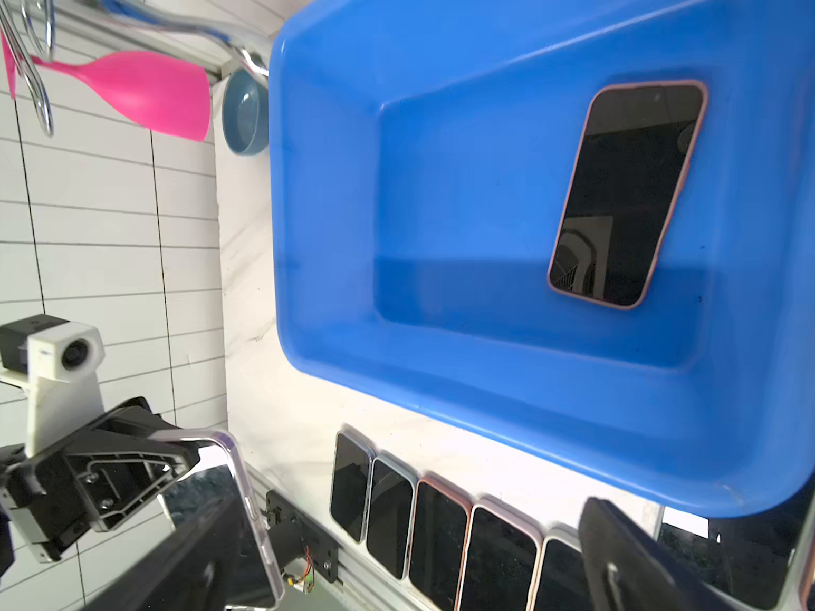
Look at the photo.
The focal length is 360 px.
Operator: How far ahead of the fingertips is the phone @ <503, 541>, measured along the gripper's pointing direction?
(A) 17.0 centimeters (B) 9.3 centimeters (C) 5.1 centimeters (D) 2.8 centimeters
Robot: A
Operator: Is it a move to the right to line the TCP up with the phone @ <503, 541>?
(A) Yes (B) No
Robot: A
